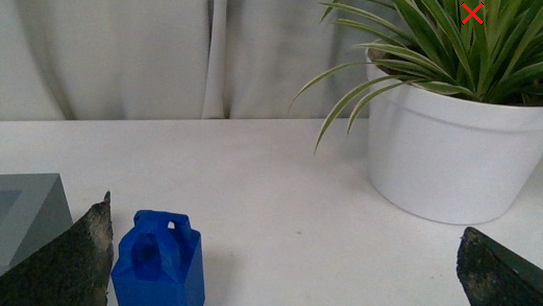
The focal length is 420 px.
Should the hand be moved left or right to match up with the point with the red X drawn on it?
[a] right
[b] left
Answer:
a
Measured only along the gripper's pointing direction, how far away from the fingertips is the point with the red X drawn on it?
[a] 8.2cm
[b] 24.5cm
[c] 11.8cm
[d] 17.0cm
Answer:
b
